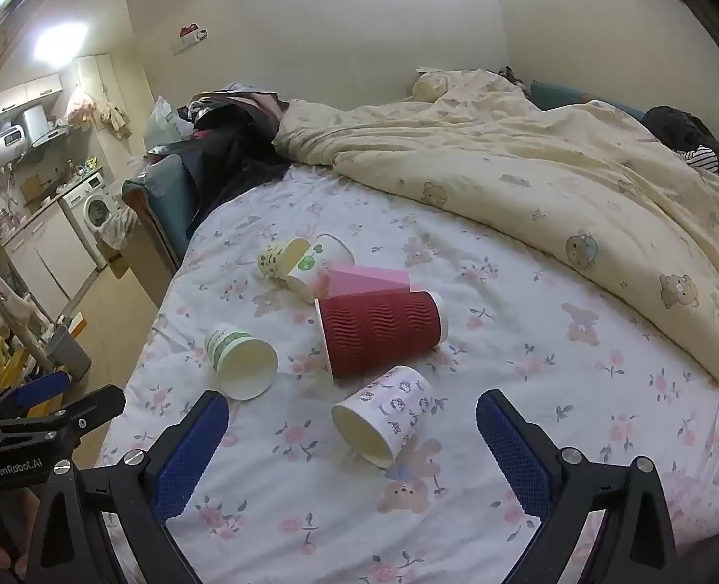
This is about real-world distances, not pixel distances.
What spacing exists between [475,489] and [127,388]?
1.439ft

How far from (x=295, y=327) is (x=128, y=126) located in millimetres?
3286

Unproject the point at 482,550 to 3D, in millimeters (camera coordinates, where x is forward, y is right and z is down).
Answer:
(152, 96, 194)

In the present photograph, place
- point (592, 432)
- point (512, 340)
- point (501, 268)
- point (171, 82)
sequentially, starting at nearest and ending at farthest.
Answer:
point (592, 432), point (512, 340), point (501, 268), point (171, 82)

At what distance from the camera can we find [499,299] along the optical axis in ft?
1.16

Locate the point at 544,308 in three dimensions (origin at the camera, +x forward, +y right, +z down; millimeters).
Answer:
(322, 227, 17)

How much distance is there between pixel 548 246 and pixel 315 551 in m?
0.46

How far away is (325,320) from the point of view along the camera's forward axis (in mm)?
279

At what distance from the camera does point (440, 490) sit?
205 mm

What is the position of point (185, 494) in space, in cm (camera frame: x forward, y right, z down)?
(6.7, -5.4, 6.3)

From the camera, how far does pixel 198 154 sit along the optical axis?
65.6 cm

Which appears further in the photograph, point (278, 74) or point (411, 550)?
point (278, 74)

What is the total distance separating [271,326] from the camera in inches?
15.36

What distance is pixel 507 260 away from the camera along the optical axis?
39.7 cm

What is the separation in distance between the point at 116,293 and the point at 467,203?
6.969 ft

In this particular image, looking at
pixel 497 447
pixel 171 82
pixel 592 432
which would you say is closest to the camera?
pixel 497 447

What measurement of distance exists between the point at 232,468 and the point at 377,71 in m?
1.69

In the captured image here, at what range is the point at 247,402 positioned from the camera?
305 mm

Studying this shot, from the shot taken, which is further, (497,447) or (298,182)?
(298,182)

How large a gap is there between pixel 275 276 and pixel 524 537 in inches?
17.62

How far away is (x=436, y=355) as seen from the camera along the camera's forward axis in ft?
1.05

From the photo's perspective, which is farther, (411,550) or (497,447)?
(411,550)

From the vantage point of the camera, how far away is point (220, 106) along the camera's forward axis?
964 mm
